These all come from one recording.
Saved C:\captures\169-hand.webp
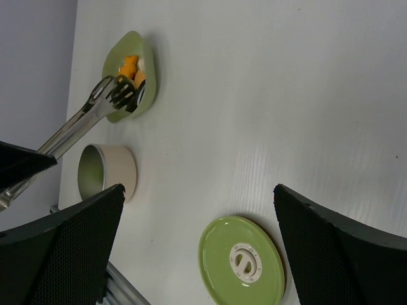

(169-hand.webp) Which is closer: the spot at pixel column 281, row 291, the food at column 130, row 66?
the spot at pixel column 281, row 291
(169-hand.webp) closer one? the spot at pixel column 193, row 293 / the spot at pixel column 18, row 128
the spot at pixel column 193, row 293
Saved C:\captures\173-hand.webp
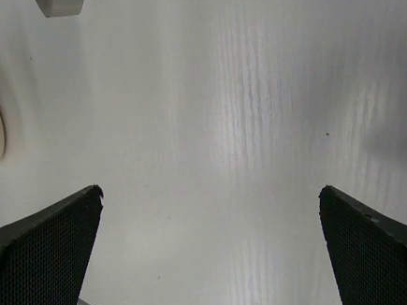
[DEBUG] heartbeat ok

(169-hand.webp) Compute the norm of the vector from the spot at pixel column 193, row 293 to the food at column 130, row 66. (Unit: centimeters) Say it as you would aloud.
thirty-eight centimetres
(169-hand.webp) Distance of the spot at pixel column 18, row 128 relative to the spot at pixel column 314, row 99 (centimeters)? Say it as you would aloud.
seventy-seven centimetres
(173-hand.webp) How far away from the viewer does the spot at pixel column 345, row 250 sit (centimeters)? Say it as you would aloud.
twelve centimetres
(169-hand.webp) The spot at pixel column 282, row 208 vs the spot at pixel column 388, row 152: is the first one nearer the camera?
yes
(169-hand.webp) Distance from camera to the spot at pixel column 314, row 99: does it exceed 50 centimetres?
no
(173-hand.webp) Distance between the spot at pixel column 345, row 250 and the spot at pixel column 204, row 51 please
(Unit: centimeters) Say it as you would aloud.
thirteen centimetres
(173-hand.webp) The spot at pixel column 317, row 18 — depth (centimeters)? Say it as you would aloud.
sixteen centimetres
